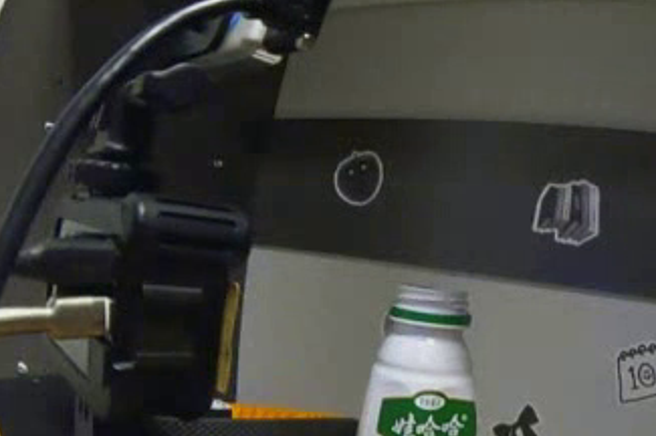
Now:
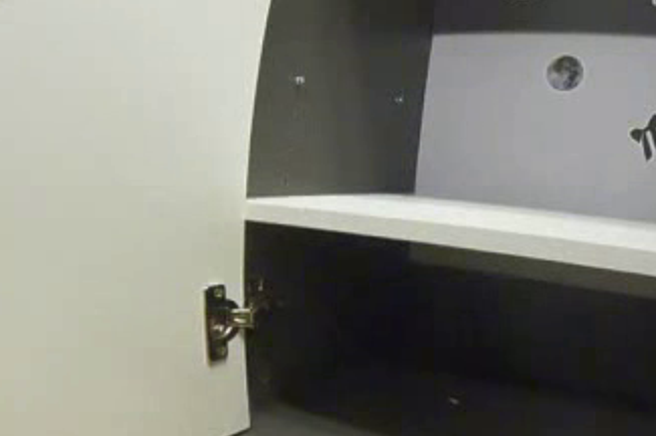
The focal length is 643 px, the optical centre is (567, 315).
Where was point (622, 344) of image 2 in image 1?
out of view
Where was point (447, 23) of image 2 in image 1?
[263, 230]
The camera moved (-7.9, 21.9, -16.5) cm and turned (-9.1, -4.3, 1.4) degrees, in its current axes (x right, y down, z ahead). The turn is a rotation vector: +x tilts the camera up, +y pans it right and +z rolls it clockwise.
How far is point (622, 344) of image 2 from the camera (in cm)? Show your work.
In image 1: out of view, so can't triangulate
Estimated depth ≈ 65.5 cm
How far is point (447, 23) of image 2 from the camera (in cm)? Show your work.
In image 1: (263, 230)
Lens distortion: too large to triangulate
Estimated depth ≈ 63.1 cm
